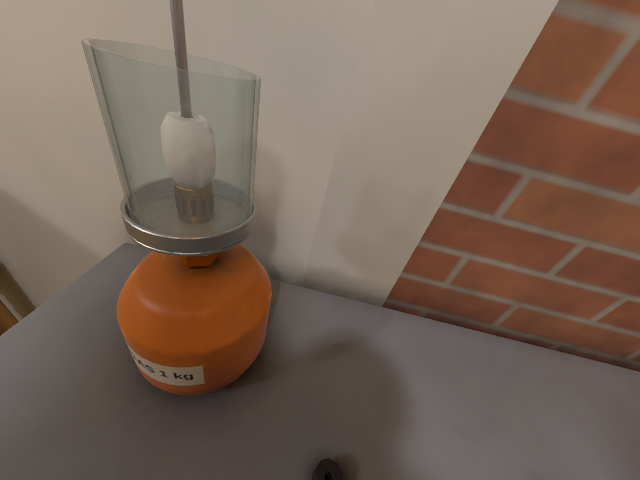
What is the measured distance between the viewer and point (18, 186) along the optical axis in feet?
1.286

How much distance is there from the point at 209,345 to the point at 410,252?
0.291 m

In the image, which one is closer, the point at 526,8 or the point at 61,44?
the point at 526,8

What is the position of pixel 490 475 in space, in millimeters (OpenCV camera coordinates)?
(179, 248, 258)

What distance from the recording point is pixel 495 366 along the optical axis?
0.368 meters

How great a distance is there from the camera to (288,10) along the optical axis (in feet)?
0.758

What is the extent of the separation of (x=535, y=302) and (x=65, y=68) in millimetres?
717

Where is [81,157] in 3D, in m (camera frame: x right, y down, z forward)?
(-0.338, -0.117, 0.348)

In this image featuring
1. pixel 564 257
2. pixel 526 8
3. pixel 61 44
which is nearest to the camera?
pixel 526 8

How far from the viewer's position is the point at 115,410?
0.234m

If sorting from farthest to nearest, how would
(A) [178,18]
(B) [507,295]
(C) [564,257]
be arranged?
(B) [507,295], (C) [564,257], (A) [178,18]

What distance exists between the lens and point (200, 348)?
20.1cm

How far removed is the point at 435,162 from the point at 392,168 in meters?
0.049

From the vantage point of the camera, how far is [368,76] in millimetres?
252

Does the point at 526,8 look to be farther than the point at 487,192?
No

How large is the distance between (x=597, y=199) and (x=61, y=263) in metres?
0.876

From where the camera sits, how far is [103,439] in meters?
0.217

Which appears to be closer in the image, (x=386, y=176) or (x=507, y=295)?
(x=386, y=176)

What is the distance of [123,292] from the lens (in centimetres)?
21.5

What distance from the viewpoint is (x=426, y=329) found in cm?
39.5

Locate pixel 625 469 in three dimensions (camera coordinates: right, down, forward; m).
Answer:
(0.364, 0.273, 0.292)

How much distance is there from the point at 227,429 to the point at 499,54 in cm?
44.4

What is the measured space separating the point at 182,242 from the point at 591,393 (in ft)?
1.914
